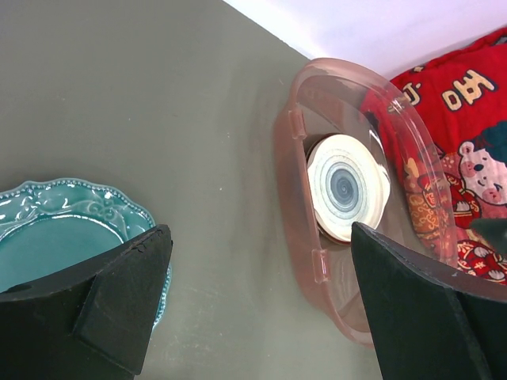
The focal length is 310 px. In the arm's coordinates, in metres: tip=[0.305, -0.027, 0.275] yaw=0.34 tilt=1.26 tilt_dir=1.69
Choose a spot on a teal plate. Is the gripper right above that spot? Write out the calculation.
Teal plate: pixel (66, 221)
Going straight down, the gripper lands at: (134, 267)
Offset right in the picture ≈ -0.076 m
Offset up in the picture ≈ 0.043 m
Picture right, in the arm's axes = (cos(yaw), sin(yaw)) = (cos(0.34), sin(0.34)) = (0.943, 0.333)
Picture up, in the arm's axes = (-sin(yaw), cos(yaw)) = (-0.333, 0.943)
Move = offset right * picture right + offset up * picture up = -0.076 * (0.943, 0.333) + 0.043 * (-0.333, 0.943) = (-0.086, 0.015) m
New position = tip + move = (0.305, -0.027) + (-0.086, 0.015) = (0.219, -0.012) m
Length of the move = sqrt((-0.086)^2 + 0.015^2) = 0.087 m
Lined up (within 0.02 m)? 0.087 >= 0.02, so no
